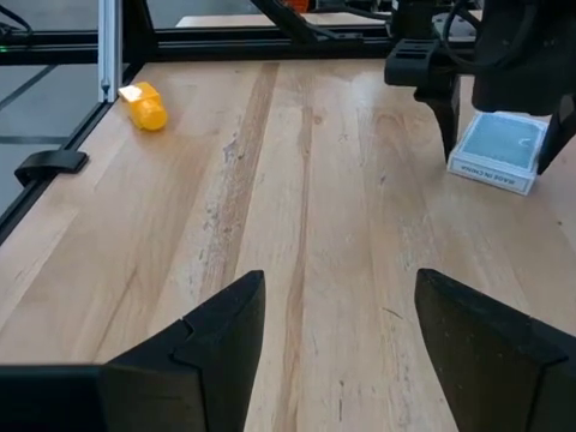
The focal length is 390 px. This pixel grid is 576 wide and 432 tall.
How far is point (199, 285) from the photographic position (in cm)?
26.1

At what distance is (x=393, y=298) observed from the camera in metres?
0.243

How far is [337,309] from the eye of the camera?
9.47 inches

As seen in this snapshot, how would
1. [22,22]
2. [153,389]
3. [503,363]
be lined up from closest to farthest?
[153,389] → [503,363] → [22,22]

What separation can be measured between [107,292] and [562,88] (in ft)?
0.986

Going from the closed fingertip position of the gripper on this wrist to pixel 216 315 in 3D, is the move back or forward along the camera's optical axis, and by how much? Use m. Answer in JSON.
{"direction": "back", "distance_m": 0.032}

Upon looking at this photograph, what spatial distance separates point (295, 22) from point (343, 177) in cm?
26.4

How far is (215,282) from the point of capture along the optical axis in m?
0.261

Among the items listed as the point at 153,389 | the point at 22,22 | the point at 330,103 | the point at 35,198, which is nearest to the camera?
the point at 153,389

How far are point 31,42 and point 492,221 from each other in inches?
24.67

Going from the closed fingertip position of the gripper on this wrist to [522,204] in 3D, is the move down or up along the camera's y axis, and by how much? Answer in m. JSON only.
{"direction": "up", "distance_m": 0.028}

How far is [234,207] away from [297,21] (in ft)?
0.982

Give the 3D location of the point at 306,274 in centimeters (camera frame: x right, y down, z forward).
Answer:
(1.3, 3.9, 26.2)

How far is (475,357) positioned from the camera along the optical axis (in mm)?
74

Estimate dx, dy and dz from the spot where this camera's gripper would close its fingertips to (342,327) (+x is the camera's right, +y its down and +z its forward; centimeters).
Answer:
(1.8, 4.7, 12.3)

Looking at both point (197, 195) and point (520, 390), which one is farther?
point (197, 195)

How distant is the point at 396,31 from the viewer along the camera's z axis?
0.493m

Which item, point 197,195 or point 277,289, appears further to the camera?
point 197,195

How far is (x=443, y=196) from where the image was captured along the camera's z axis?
1.010 ft

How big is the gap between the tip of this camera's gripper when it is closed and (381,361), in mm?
129

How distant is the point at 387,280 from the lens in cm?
25.4

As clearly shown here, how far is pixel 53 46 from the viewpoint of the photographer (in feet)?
1.785

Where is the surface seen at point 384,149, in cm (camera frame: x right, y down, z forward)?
(9.0, -6.2, 35.9)

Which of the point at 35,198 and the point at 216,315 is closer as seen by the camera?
the point at 216,315

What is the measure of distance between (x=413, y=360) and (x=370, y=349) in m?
0.024

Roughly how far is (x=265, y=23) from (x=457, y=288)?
1.819 ft

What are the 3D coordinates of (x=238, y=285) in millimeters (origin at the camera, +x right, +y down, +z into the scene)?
(-12, 17, 94)
